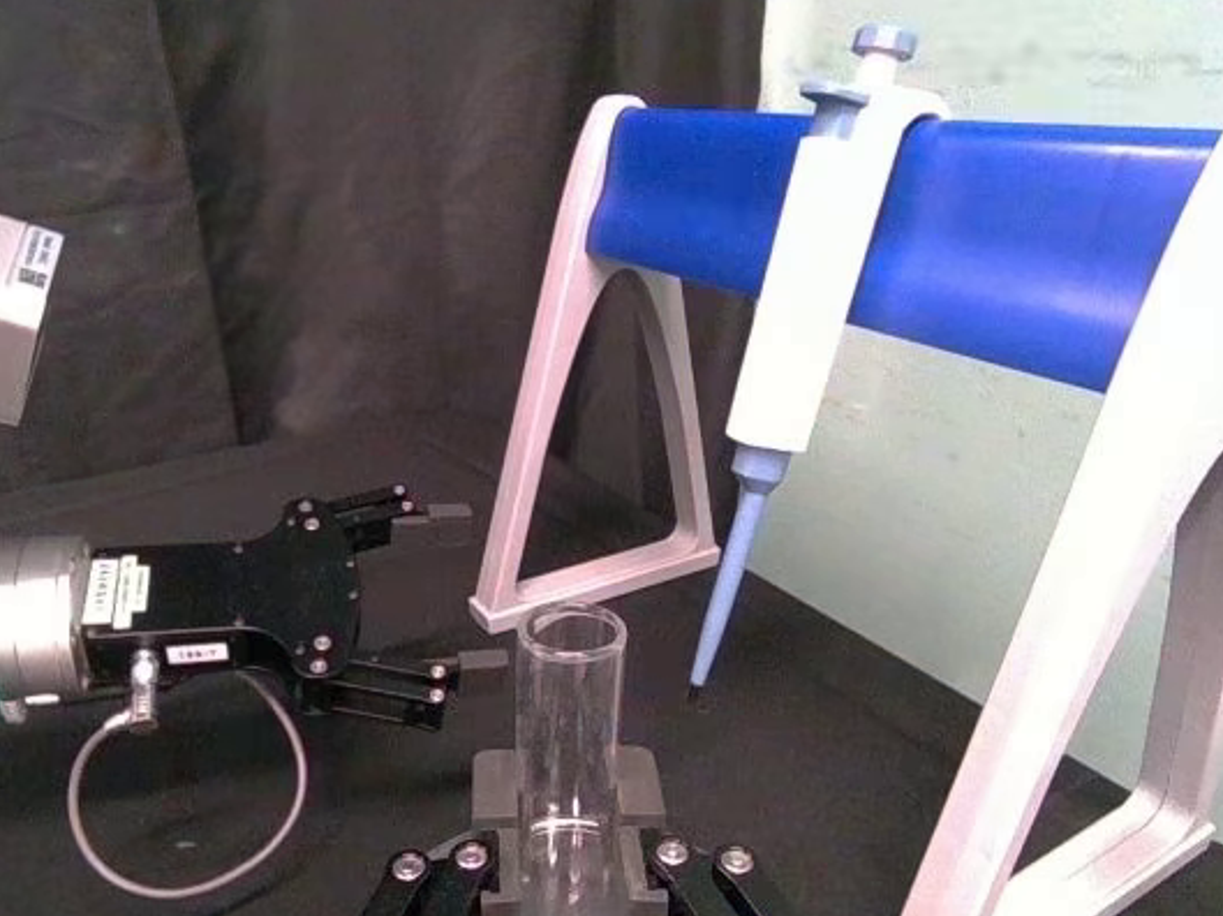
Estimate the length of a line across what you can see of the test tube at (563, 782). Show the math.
Physical size ~ 1.5 cm
Endpoints: (521, 782), (616, 782)
Size in the image = 616 - 521 = 95 px
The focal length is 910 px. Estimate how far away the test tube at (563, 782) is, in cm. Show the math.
Distance from the camera = focal length * physical size / size in the image = 910 * 1.5 / 95 = 14.4 cm
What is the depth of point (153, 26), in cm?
61.1
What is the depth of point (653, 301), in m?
0.48
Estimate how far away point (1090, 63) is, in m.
0.60
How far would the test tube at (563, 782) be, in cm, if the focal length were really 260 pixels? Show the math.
Distance from the camera = focal length * physical size / size in the image = 260 * 1.5 / 95 = 4.1 cm
